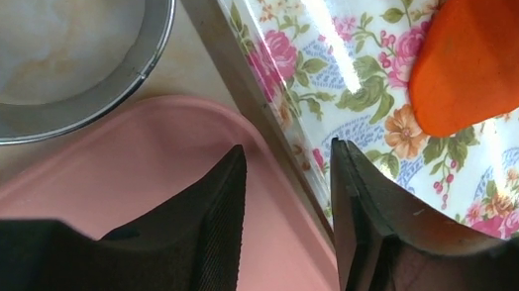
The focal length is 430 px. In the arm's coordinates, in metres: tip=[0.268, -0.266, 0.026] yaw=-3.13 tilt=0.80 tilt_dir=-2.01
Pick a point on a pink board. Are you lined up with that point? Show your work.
Pink board: pixel (155, 145)
Going straight down, the gripper lands at: (292, 150)
Error right in the image ≈ -0.045 m
Error up in the image ≈ 0.005 m
Image right, in the arm's axes = (cos(yaw), sin(yaw)) = (cos(-3.13), sin(-3.13)) = (-1.000, -0.012)
Image up, in the arm's axes = (-sin(yaw), cos(yaw)) = (0.012, -1.000)
Move = error right × image right + error up × image up = -0.045 × (-1.000, -0.012) + 0.005 × (0.012, -1.000) = (0.045, -0.004) m
Target = tip + move = (0.268, -0.266) + (0.045, -0.004) = (0.313, -0.270) m
Distance to move = √(0.045² + (-0.004)²) = 0.045 m
Lined up (within 0.02 m)? 0.045 ≥ 0.02, so no
